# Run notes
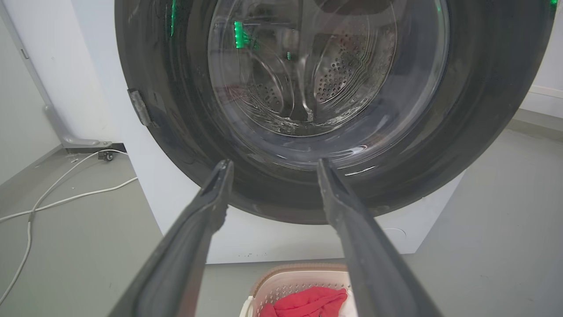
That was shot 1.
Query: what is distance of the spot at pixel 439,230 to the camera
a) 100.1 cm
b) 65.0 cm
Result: b) 65.0 cm
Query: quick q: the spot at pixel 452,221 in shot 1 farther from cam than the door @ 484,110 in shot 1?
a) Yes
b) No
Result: a) Yes
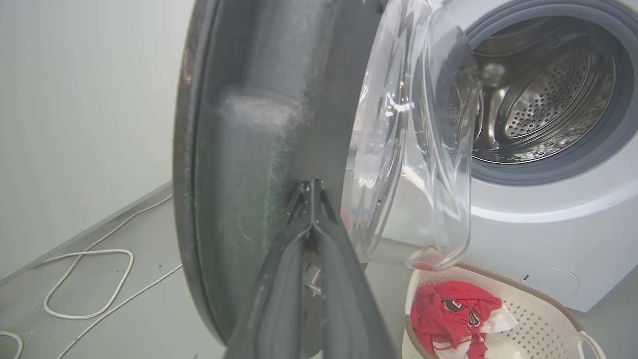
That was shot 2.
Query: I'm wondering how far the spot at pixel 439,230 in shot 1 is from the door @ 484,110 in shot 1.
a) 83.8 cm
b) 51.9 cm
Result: b) 51.9 cm
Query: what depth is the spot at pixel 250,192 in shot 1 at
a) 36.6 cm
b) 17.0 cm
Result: a) 36.6 cm
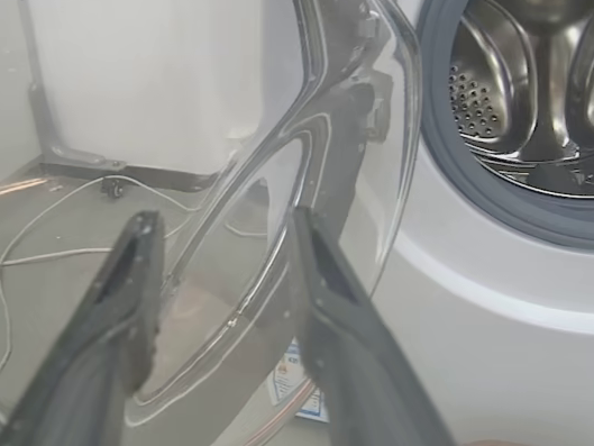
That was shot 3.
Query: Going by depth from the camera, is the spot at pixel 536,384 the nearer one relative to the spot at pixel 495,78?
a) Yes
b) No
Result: a) Yes
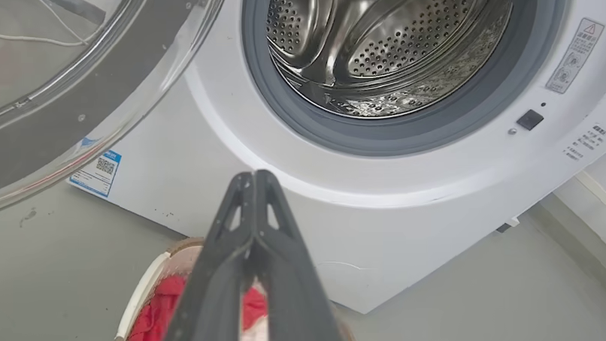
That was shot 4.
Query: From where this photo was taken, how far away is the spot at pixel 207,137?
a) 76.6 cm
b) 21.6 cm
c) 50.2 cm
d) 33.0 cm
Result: c) 50.2 cm
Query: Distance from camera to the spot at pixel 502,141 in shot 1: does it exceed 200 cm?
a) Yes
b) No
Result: b) No
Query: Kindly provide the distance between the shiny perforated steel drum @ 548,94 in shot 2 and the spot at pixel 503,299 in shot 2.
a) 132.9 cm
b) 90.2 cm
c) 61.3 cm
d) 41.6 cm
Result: c) 61.3 cm
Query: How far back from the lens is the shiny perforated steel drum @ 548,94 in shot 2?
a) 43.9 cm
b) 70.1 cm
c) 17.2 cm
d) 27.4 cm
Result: b) 70.1 cm
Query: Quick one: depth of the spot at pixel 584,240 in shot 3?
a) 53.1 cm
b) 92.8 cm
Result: a) 53.1 cm
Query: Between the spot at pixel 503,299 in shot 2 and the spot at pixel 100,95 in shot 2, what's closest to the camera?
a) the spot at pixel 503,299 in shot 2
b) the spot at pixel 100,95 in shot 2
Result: a) the spot at pixel 503,299 in shot 2
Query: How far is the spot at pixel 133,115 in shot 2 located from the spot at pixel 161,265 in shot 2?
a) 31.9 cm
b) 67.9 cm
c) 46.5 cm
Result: c) 46.5 cm
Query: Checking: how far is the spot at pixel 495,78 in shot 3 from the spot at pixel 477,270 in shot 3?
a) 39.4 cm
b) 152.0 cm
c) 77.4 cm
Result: a) 39.4 cm
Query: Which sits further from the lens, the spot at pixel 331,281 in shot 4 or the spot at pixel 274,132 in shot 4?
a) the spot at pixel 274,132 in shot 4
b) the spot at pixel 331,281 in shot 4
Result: b) the spot at pixel 331,281 in shot 4
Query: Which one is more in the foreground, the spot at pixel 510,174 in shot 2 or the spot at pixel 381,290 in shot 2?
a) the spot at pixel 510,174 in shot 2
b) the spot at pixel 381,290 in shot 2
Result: a) the spot at pixel 510,174 in shot 2
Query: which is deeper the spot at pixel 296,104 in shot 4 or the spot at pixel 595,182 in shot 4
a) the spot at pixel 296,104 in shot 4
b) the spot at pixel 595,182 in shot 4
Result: b) the spot at pixel 595,182 in shot 4
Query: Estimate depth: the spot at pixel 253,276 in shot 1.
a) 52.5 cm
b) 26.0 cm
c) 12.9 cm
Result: a) 52.5 cm
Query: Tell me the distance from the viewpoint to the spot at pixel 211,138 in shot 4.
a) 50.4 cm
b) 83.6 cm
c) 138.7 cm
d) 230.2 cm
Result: a) 50.4 cm
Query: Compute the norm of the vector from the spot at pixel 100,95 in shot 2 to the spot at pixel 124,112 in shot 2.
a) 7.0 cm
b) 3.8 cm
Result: a) 7.0 cm
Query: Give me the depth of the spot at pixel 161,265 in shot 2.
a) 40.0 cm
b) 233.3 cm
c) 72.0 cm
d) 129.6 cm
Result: c) 72.0 cm
